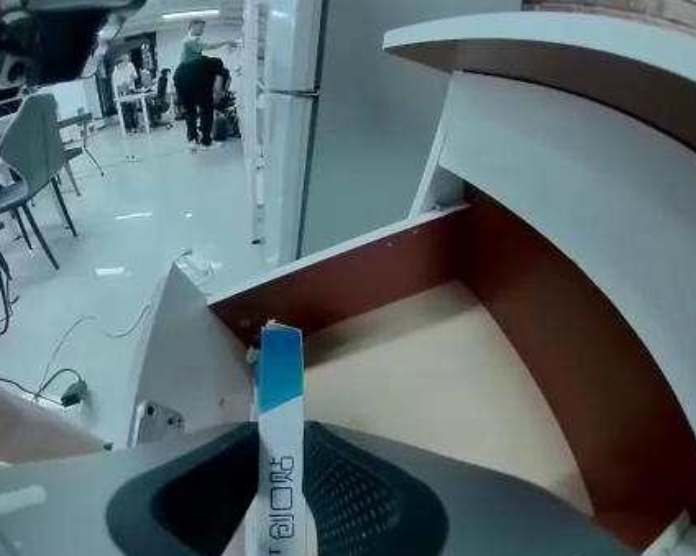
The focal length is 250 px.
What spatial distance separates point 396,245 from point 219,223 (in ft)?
4.61

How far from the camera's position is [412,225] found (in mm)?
233

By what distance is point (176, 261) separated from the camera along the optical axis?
3.374 feet

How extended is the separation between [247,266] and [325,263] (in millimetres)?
995

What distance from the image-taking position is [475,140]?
0.558 ft

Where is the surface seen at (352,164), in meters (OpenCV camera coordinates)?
(0.017, -0.266, 0.575)

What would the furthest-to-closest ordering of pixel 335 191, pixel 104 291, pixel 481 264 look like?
pixel 104 291
pixel 335 191
pixel 481 264

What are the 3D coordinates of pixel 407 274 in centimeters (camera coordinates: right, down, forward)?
(6.5, -0.4, 27.3)

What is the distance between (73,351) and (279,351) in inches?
42.48

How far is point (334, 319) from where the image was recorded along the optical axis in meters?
0.29

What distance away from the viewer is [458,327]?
260mm

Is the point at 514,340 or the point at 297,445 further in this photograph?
the point at 514,340

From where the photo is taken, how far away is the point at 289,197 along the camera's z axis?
576mm

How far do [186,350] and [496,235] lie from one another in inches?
11.03

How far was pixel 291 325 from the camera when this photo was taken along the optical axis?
0.890 feet

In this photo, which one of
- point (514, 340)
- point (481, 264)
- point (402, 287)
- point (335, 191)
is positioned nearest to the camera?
point (514, 340)

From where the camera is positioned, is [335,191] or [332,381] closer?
[332,381]

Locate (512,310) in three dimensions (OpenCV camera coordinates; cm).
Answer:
(16.0, 2.8, 22.9)

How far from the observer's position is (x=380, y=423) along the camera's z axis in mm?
210

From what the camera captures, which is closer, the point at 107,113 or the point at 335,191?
the point at 335,191

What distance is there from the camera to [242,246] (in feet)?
4.01

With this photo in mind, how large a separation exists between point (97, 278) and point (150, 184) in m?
1.26

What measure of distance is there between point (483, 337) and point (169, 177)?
2483 mm
